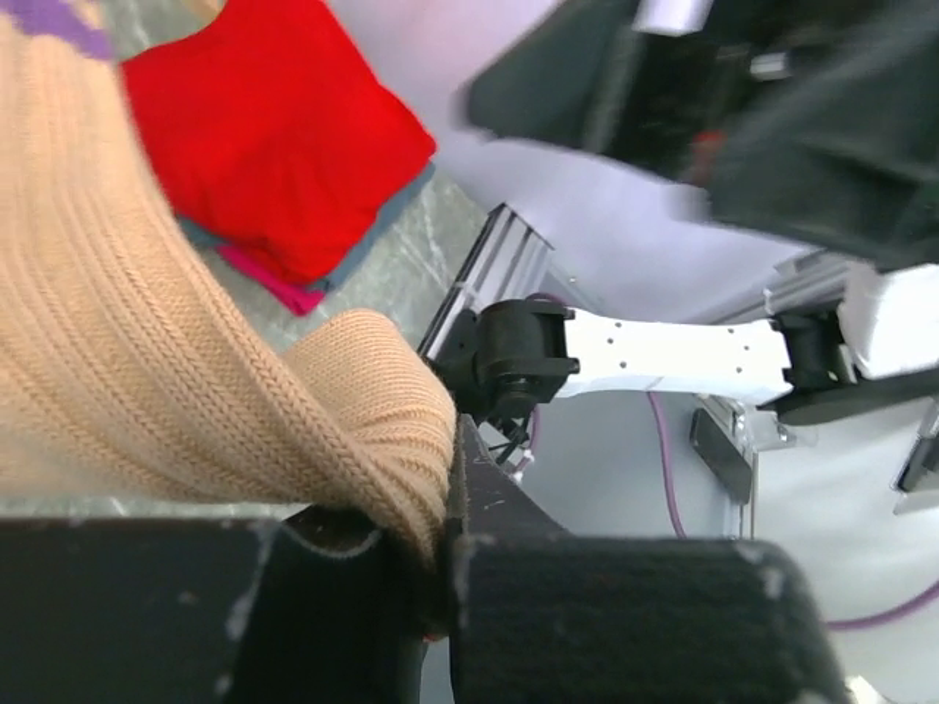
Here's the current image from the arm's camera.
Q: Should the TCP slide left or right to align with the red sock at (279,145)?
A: left
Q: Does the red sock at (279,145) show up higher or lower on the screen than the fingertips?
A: Higher.
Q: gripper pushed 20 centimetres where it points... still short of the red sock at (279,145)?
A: Yep.
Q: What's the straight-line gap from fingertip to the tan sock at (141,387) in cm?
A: 7.8
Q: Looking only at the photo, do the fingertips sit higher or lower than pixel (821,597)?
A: Higher.
